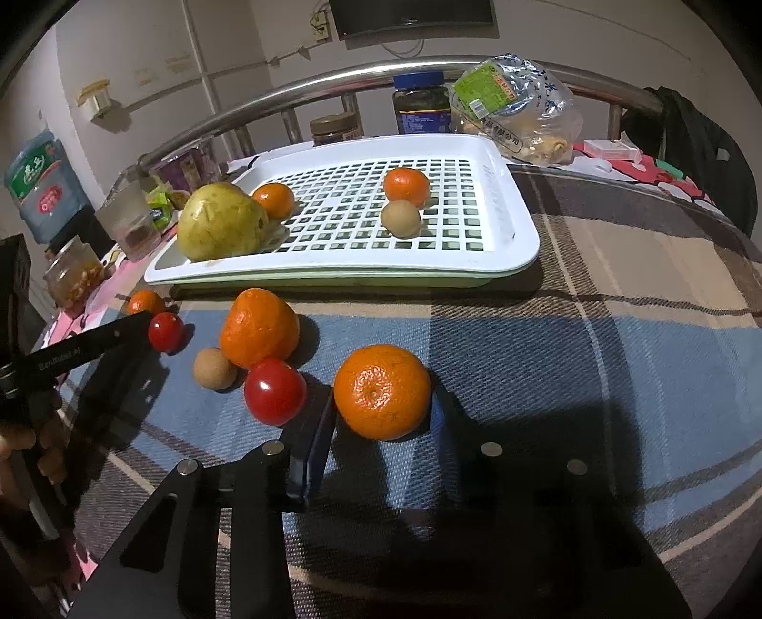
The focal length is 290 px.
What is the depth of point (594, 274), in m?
0.16
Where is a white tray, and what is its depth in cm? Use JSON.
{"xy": [477, 228], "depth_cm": 19.3}
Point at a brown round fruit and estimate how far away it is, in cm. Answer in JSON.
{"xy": [400, 218], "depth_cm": 18.5}
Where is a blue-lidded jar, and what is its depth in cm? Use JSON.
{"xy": [422, 99], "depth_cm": 27.0}
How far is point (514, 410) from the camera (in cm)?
11.7
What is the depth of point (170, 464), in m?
0.12
